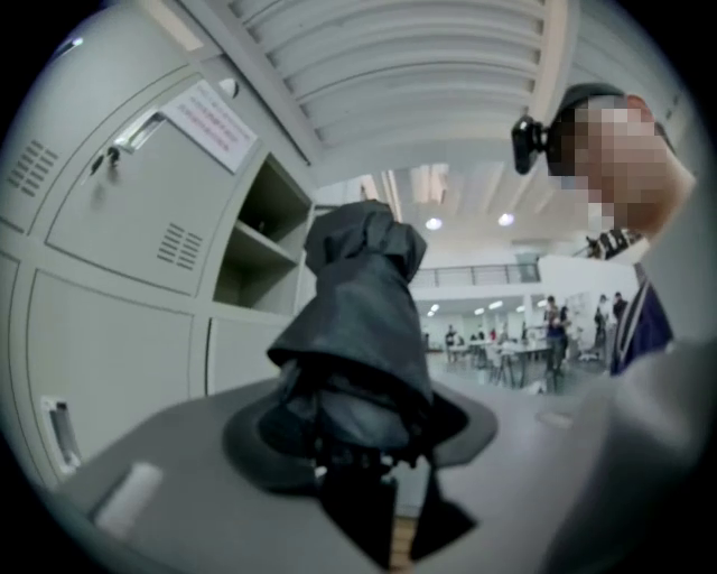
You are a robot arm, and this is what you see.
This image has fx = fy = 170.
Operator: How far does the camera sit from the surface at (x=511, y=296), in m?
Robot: I'd say 4.573 metres.
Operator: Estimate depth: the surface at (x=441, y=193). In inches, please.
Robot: 150.0 inches from the camera.
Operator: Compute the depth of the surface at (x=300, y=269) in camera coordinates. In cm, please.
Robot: Approximately 51.8 centimetres.
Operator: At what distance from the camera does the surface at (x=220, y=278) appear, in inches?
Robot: It's 23.6 inches away.
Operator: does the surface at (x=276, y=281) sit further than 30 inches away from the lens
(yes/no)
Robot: no
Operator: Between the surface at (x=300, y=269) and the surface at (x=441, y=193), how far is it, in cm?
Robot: I'd say 467.7 centimetres.
